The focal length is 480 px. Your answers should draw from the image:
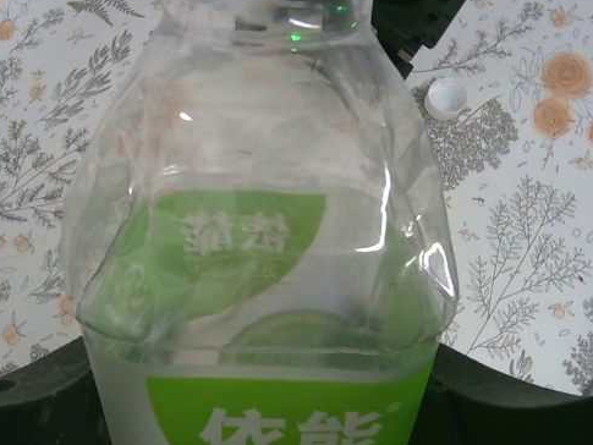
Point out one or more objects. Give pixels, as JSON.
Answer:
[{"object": "clear bottle", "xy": [262, 309]}]

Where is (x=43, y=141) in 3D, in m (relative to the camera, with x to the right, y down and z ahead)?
(-0.207, -0.067, 0.377)

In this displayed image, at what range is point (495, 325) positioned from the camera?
35.3cm

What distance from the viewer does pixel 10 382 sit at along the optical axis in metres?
0.07

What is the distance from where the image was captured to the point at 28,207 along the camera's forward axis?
36.2cm

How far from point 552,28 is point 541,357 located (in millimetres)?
269

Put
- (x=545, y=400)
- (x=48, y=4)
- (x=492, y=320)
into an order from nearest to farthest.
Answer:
1. (x=545, y=400)
2. (x=492, y=320)
3. (x=48, y=4)

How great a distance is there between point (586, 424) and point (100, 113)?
40.4 cm

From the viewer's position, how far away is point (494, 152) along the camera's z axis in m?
0.39

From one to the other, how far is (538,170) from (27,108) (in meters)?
0.41

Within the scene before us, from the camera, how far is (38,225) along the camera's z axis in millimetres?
359

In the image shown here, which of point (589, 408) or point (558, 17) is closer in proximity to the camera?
point (589, 408)

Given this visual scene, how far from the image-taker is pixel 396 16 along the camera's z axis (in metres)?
0.29

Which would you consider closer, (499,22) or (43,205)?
(43,205)

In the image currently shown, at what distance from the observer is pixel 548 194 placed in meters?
0.38

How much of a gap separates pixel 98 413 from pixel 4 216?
34.6 centimetres

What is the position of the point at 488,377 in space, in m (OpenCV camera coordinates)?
(0.032, 0.026, 0.082)

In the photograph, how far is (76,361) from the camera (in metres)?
0.09
